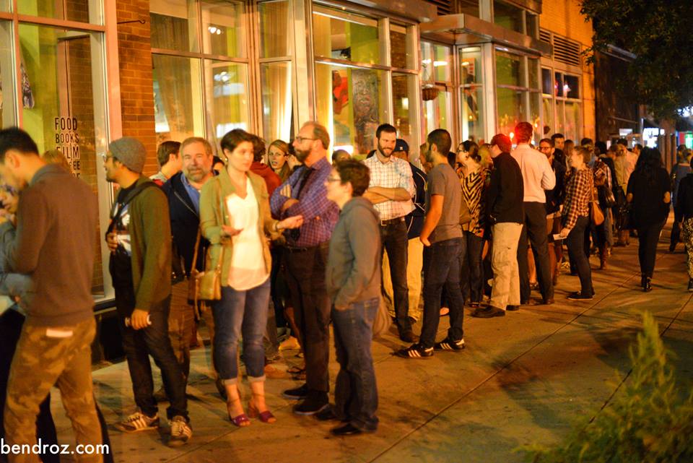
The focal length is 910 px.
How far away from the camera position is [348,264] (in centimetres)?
600

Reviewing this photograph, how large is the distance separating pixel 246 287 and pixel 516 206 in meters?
4.69

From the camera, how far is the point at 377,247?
6.03 m

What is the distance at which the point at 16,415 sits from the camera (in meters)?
4.77

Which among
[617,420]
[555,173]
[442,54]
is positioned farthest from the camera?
[442,54]

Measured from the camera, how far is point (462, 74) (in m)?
19.7

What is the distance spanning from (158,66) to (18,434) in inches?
277

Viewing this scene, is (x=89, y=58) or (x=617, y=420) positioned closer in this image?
(x=617, y=420)

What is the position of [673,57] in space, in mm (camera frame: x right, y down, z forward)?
(8165, -4349, 22625)

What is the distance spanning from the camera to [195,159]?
6.77m

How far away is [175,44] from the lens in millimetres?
11430

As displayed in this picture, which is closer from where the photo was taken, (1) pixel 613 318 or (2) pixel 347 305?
(2) pixel 347 305

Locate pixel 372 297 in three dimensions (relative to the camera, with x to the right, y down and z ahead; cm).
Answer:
(18, 45, 614)

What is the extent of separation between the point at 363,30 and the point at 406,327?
6.74 meters

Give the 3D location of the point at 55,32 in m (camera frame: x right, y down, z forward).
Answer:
(-2.95, -2.03, 9.20)

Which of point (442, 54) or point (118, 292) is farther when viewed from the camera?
point (442, 54)

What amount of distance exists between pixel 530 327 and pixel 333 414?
12.6 ft

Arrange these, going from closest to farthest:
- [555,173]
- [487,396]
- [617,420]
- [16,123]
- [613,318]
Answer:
1. [617,420]
2. [487,396]
3. [16,123]
4. [613,318]
5. [555,173]

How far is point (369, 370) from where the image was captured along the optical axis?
616 centimetres

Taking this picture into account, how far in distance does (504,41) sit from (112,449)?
622 inches

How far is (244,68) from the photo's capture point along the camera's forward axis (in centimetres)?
1251

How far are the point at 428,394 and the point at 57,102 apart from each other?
492 cm

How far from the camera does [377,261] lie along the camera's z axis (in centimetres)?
608
